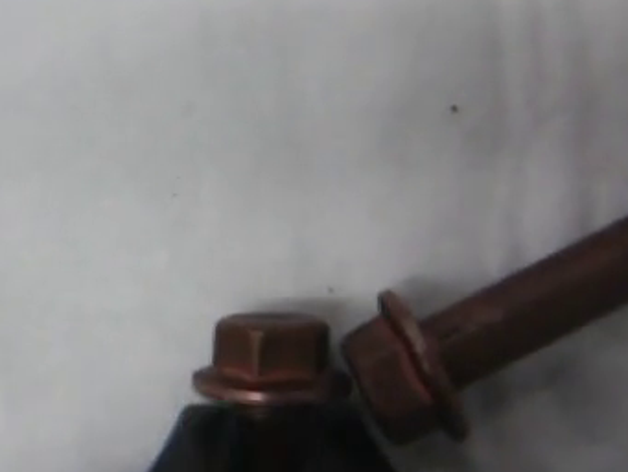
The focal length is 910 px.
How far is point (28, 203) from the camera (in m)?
0.125
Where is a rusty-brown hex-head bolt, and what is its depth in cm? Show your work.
Location: (271, 358)
Edges: (271, 314), (271, 404)
Size in pixels = 404 - 314 = 90 px
Actual size ~ 1.1 cm
Depth = focal length * actual size / size in pixels = 910 * 1.1 / 90 = 11.1 cm
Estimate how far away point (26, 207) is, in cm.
12.5
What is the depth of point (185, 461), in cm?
9.8
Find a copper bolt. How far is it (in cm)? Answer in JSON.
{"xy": [411, 364], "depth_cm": 10.4}
